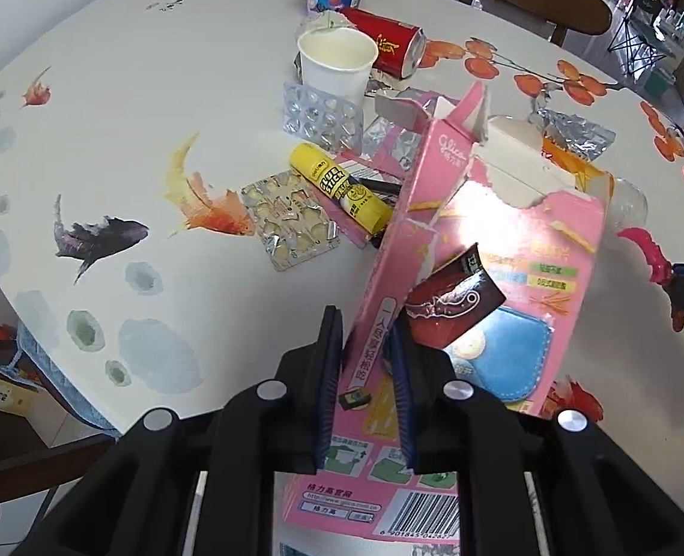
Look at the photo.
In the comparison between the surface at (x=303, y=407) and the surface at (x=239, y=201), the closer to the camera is the surface at (x=303, y=407).
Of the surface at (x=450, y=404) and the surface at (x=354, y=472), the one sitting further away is the surface at (x=354, y=472).
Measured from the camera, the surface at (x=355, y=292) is 273 mm away.
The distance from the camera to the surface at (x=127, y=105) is 344 mm.
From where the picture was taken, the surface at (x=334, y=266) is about 280 mm away.
